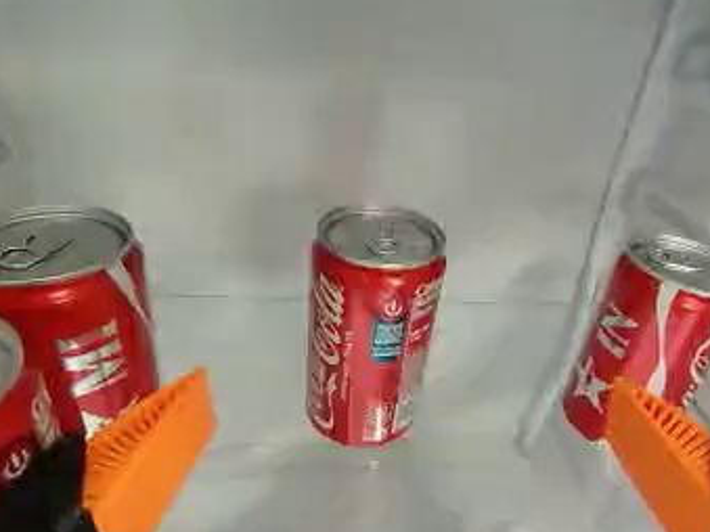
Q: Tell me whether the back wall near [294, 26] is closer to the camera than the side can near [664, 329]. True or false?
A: False
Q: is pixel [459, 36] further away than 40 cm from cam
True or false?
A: False
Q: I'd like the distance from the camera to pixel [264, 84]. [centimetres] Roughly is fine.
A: 29 cm
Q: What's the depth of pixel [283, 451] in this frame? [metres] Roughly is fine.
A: 0.43 m
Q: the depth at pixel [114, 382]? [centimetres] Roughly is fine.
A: 19 cm
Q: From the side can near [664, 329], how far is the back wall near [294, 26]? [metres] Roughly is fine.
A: 0.24 m
